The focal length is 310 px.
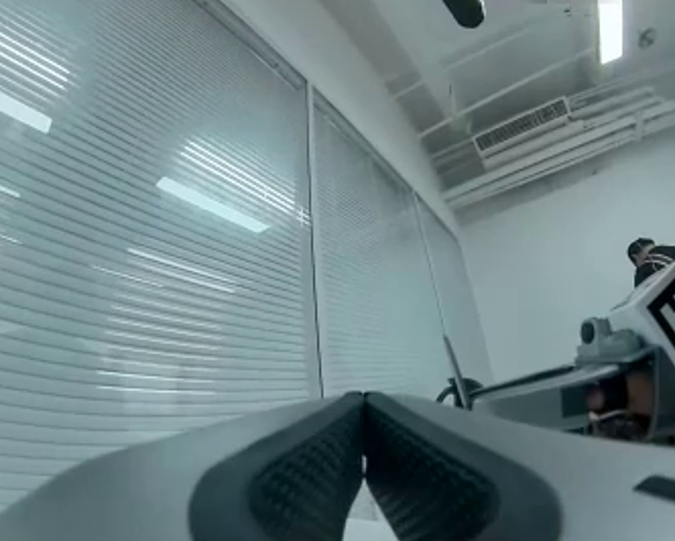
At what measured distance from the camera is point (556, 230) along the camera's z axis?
2317mm

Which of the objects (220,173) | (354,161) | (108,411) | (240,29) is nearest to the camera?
(108,411)

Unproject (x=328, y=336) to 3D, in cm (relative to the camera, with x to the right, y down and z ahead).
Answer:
(-2.6, 18.4, 84.8)

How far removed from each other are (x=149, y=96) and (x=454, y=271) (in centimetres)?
210.5

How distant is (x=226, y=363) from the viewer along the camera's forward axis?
1.967ft

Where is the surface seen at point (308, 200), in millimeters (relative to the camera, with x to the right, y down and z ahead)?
(-95, -222, 952)

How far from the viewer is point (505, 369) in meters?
2.237

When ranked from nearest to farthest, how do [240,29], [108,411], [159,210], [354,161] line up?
1. [108,411]
2. [159,210]
3. [240,29]
4. [354,161]

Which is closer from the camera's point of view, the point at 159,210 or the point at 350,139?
the point at 159,210

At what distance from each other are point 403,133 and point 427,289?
52.78 inches

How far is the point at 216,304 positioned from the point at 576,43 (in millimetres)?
3112

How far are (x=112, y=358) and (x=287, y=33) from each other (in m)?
1.405

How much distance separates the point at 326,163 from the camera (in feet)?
3.645

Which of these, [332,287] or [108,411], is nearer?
[108,411]

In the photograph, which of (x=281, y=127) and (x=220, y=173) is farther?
(x=281, y=127)

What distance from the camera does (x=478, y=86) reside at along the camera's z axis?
7.176 feet

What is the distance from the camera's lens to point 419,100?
94.34 inches

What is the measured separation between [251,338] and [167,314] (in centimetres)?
19.2

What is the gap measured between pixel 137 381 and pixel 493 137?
266.3cm

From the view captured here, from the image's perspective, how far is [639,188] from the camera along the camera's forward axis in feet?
6.413

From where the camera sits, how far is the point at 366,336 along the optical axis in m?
0.997

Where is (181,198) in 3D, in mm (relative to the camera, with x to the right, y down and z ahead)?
(-335, -149, 610)

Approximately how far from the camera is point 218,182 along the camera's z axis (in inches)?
27.56
